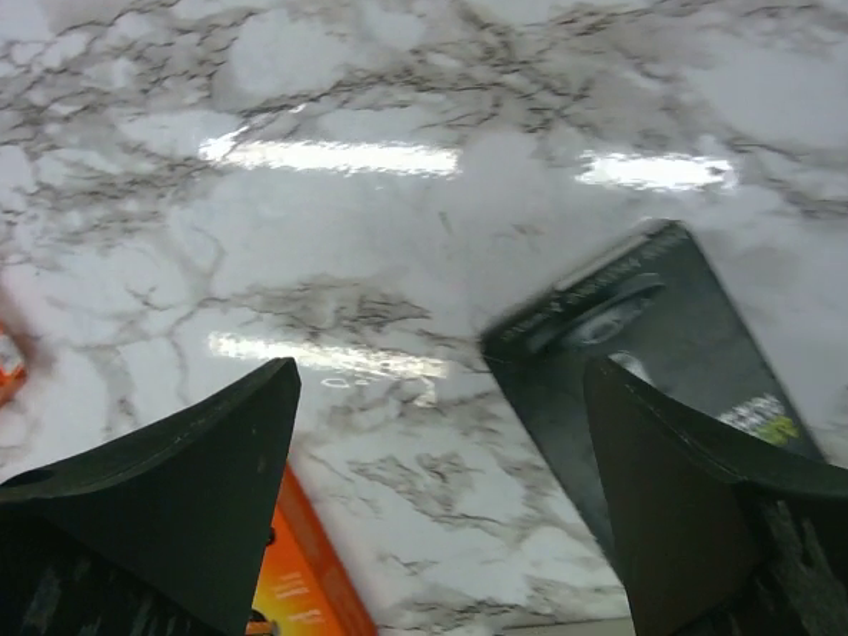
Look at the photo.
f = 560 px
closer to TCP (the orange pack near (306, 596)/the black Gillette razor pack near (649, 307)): The black Gillette razor pack.
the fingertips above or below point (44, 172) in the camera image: Below.
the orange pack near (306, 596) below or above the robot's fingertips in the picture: Below.
